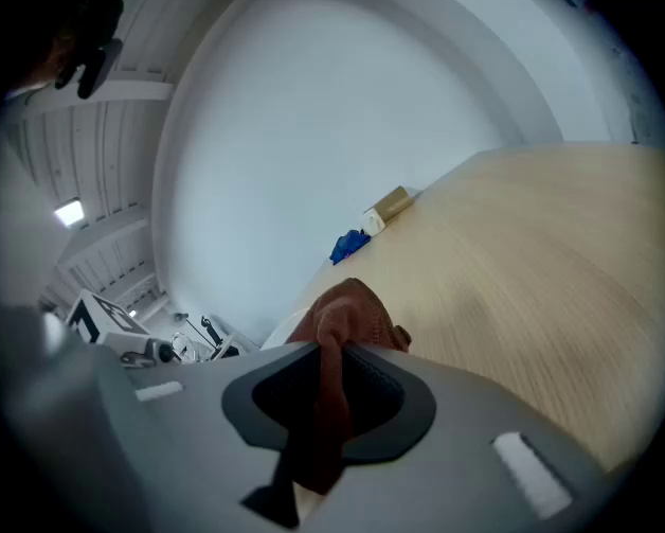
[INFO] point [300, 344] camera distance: 0.10 m.
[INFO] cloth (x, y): [346, 319]
